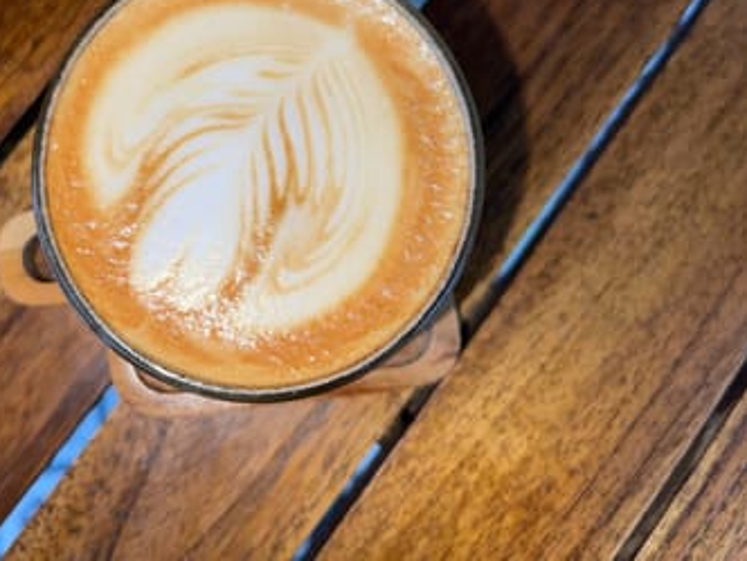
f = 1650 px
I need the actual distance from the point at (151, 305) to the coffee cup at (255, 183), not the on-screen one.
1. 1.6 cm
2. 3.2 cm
2
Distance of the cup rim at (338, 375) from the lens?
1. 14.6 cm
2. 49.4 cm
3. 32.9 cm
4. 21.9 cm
3
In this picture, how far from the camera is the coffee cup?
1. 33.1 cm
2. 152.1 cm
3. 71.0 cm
1
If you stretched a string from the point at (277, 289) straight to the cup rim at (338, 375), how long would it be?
2.1 cm
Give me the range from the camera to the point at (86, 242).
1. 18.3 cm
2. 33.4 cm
2
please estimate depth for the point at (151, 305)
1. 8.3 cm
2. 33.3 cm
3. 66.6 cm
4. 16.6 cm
2
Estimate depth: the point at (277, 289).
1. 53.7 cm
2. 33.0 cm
2
